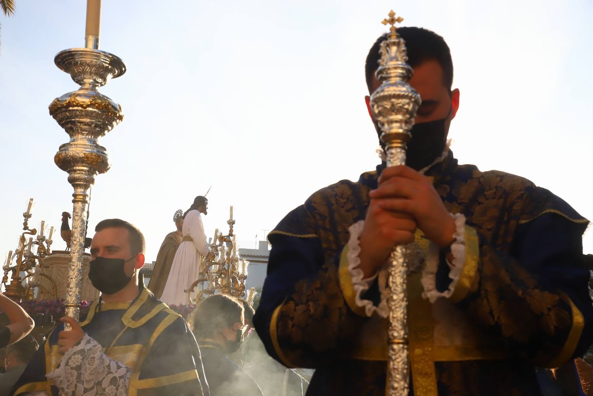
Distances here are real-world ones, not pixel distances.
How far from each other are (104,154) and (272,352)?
6.22 feet

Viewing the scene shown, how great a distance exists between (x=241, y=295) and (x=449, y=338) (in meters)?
11.1

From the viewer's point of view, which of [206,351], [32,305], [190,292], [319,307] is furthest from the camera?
[190,292]

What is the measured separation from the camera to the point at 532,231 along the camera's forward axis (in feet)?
6.87

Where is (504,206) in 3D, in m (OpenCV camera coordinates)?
(0.75, 0.03, 2.21)

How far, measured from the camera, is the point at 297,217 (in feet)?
7.66

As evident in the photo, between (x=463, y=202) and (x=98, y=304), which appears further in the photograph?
(x=98, y=304)

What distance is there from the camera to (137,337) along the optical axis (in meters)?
4.69

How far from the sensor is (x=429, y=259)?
6.62 feet

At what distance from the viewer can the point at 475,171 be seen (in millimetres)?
2387

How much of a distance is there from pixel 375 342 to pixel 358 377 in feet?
0.43

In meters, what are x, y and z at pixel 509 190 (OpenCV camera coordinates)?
(0.78, -0.03, 2.24)

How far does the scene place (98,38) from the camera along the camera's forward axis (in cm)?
363

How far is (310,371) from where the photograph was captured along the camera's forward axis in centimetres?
1941

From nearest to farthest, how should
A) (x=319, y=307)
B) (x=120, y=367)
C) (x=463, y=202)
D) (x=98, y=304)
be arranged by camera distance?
(x=319, y=307), (x=463, y=202), (x=120, y=367), (x=98, y=304)

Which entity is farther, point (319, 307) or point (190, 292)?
point (190, 292)

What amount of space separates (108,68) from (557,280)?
277cm

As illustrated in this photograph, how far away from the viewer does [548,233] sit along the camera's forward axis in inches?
80.7

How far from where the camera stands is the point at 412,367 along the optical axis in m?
2.02

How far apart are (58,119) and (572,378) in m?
4.88

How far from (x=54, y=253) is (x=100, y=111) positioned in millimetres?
9400

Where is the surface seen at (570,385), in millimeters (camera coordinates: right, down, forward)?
(2482, 1700, 5578)

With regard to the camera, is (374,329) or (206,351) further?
(206,351)
